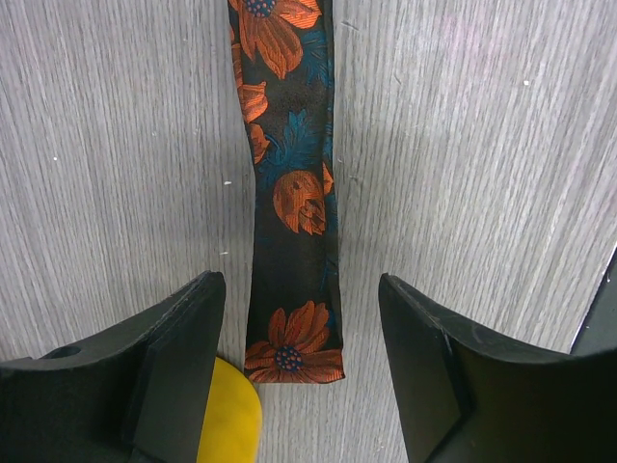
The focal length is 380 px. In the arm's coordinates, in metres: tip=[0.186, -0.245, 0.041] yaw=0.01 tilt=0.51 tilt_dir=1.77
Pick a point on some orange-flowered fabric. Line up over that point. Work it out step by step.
Orange-flowered fabric: pixel (281, 38)
Going straight down, the gripper lands at: (300, 279)
Error right in the image: about -0.007 m
Error up in the image: about 0.086 m
Image right, in the arm's axes = (cos(yaw), sin(yaw)) = (cos(0.01), sin(0.01)) = (1.000, 0.010)
Image up, in the arm's axes = (-sin(yaw), cos(yaw)) = (-0.010, 1.000)
Move = error right * image right + error up * image up = -0.007 * (1.000, 0.010) + 0.086 * (-0.010, 1.000) = (-0.008, 0.086) m
Goal = tip + move = (0.186, -0.245) + (-0.008, 0.086) = (0.178, -0.159) m
Length of the move = sqrt((-0.008)^2 + 0.086^2) = 0.086 m
Lined up before the move (within 0.02 m)? 0.086 >= 0.02, so no
